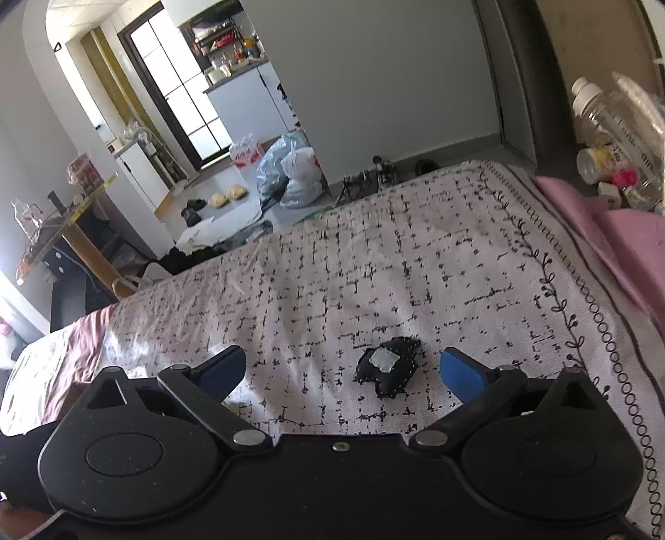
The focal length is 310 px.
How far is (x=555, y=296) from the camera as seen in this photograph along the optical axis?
0.239 meters

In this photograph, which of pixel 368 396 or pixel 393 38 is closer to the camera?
pixel 368 396

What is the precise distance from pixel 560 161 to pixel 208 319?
62.4 cm

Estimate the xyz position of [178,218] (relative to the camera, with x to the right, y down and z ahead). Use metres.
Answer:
(-1.272, -0.425, 2.155)

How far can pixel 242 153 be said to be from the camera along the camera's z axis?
7.354 ft

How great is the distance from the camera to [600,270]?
24.0cm

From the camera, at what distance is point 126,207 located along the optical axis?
1426mm

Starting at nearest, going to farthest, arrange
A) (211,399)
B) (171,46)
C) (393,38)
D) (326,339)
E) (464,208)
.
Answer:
1. (211,399)
2. (326,339)
3. (464,208)
4. (393,38)
5. (171,46)

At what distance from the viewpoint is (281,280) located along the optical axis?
1.419 ft

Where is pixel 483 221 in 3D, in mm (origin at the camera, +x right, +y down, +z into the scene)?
(173, -63, 345)

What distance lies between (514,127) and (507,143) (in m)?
0.123

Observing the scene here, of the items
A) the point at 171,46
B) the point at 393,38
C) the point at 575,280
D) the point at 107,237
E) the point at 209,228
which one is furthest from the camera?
the point at 171,46

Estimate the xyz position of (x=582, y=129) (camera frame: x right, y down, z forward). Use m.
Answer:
(0.378, -0.225, 0.334)

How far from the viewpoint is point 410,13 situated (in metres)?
0.890

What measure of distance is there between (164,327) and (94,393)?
472mm

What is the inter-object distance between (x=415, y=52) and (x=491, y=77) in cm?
37.2

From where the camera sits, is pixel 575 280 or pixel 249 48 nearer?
pixel 575 280

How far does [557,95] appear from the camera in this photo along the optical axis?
333 millimetres

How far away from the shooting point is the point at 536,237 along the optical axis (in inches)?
11.38

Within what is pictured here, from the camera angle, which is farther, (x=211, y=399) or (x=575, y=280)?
(x=575, y=280)

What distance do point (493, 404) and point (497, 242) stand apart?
0.284 metres

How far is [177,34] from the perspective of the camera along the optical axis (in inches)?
75.79

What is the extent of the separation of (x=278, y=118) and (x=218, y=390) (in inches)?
99.83
